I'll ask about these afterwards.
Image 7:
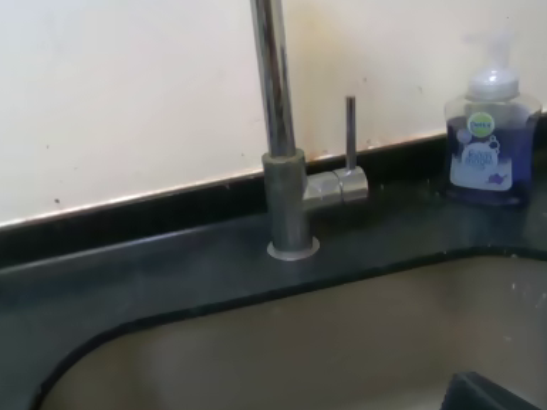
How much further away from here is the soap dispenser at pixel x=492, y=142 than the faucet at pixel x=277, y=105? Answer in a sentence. The soap dispenser at pixel x=492, y=142 sits 8.4 centimetres further back.
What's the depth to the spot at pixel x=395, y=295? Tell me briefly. Roughly 41.3 centimetres from the viewpoint.
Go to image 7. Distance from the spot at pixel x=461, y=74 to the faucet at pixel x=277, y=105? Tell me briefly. Around 26.1 centimetres, point to point.
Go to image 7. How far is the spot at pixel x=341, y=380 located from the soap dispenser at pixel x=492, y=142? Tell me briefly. About 26.4 centimetres, straight-line.
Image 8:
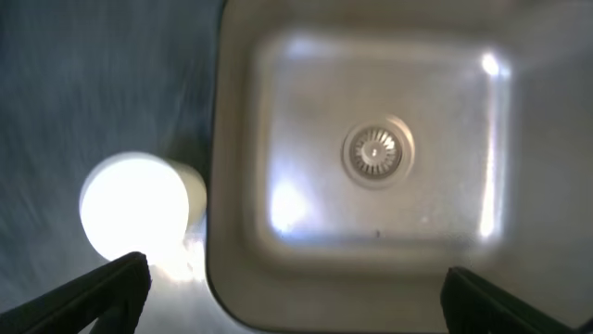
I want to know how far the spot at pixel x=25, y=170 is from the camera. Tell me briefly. About 28.7 centimetres.
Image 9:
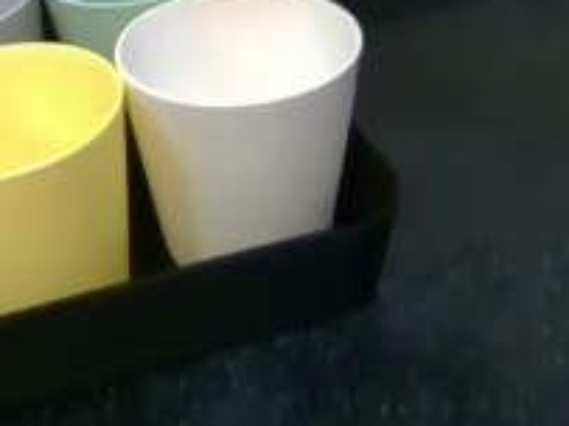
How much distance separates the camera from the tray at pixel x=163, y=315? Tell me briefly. 28.4 centimetres or so.
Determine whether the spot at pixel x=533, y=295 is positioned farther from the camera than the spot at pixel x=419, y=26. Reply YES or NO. NO.
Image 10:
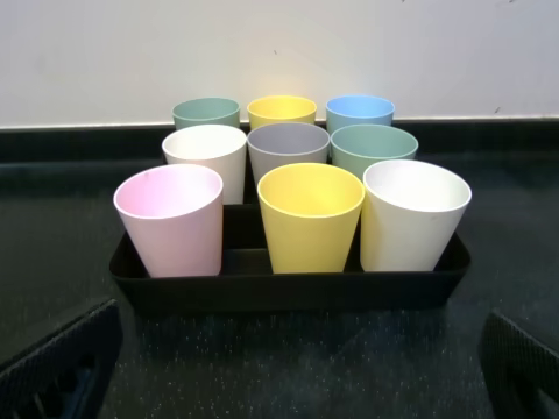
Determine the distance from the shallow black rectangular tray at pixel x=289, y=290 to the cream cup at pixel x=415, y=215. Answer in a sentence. My estimate is 10.2 centimetres.
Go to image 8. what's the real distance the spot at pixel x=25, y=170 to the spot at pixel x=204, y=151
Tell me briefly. Around 17.1 centimetres.
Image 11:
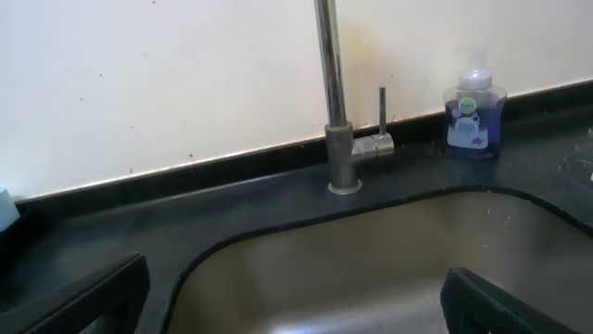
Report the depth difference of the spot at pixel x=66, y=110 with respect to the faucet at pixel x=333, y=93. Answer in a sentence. The spot at pixel x=66, y=110 sits 6.2 centimetres further back.
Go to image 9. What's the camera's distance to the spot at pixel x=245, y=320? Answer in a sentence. That's 30.0 centimetres.
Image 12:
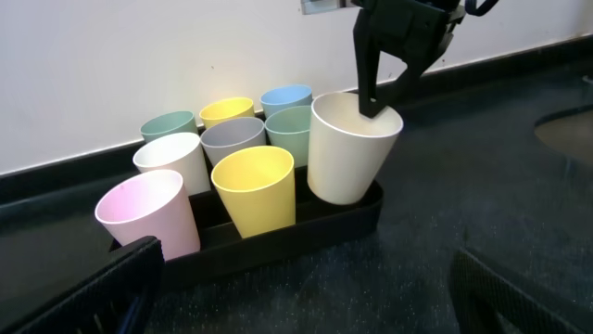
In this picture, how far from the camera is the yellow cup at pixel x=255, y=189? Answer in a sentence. It's about 24.3 centimetres away.
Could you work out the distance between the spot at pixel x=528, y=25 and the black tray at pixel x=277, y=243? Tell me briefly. Close to 59.8 centimetres.
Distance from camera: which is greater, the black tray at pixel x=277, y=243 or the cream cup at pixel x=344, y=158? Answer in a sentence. The more distant is the black tray.
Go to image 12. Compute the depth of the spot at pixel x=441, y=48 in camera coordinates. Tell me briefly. Roughly 20.3 centimetres from the viewpoint.
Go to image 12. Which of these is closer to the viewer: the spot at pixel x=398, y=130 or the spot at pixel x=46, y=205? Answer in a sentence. That's the spot at pixel x=398, y=130.
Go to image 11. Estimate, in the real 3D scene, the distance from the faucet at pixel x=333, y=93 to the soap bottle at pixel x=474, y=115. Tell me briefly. About 22.0 centimetres, straight-line.
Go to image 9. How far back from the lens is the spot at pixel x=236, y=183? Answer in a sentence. Its depth is about 27.4 centimetres.
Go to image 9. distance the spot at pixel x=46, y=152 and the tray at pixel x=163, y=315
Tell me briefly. Approximately 7.0 centimetres.
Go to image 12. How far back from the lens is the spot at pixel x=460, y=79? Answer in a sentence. It's about 53.6 centimetres away.
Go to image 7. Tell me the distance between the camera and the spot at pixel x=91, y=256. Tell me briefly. About 46.7 centimetres from the camera.
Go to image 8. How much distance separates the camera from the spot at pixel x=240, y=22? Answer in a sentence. Its depth is about 29.2 centimetres.
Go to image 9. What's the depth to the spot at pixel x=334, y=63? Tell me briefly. 29.0 centimetres.
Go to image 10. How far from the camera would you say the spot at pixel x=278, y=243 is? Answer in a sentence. I'd estimate 27.0 centimetres.
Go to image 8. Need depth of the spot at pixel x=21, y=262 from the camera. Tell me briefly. 29.2 centimetres, roughly.
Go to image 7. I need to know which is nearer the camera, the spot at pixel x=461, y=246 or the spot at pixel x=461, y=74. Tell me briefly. Looks like the spot at pixel x=461, y=246.
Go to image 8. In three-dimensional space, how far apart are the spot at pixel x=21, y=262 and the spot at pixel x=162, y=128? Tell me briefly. roughly 19.0 centimetres
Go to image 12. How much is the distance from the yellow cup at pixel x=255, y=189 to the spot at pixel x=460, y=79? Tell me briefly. Roughly 47.9 centimetres.
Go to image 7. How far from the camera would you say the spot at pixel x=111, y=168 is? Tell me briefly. Close to 46.9 centimetres.
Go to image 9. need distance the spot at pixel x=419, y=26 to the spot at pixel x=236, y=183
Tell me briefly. Close to 22.3 centimetres.
